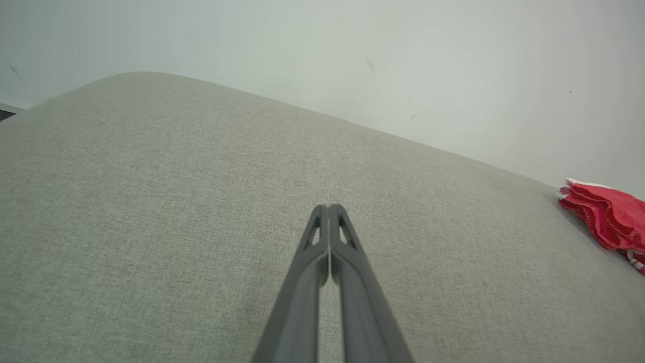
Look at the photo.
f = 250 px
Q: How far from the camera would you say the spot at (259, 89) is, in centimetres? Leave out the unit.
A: 61.8
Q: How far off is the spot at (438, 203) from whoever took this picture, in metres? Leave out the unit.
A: 0.290
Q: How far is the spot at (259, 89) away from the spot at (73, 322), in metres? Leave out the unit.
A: 0.575
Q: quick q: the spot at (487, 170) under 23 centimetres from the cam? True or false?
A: False
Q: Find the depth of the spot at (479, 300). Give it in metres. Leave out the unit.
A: 0.205
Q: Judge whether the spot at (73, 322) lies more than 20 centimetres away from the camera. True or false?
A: False
